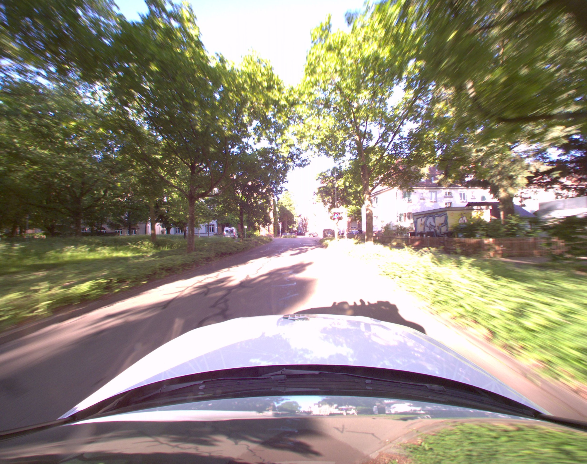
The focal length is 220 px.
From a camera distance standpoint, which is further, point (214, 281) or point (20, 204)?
point (20, 204)

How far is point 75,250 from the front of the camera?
11445 millimetres

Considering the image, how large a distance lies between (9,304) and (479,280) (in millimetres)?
8423

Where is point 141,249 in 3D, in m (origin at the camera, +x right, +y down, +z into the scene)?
(-10.61, 1.24, 14.89)

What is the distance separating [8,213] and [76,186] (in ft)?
24.9

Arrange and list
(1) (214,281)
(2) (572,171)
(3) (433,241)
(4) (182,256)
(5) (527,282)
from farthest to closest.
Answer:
1. (2) (572,171)
2. (3) (433,241)
3. (4) (182,256)
4. (1) (214,281)
5. (5) (527,282)

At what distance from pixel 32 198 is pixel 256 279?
2205 cm

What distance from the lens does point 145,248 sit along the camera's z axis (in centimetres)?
1517

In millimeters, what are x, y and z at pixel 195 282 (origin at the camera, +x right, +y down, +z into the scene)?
(-3394, 1690, 7276)

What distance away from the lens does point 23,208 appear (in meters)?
20.2

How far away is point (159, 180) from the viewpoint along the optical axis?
11688mm

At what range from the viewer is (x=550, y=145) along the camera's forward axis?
3.62m

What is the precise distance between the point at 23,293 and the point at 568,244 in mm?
13626

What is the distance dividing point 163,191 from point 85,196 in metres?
14.4

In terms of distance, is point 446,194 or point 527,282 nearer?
point 527,282

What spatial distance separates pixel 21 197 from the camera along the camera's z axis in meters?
16.6

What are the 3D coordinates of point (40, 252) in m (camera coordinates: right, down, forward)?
(-13.06, 1.11, 11.18)

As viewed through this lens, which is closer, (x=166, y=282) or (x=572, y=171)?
(x=166, y=282)

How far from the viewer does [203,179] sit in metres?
11.3

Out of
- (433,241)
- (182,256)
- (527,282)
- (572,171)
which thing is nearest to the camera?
(527,282)

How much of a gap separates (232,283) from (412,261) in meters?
5.54

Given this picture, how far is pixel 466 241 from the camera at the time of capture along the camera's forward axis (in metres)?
10.2

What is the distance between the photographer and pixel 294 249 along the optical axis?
1997 cm
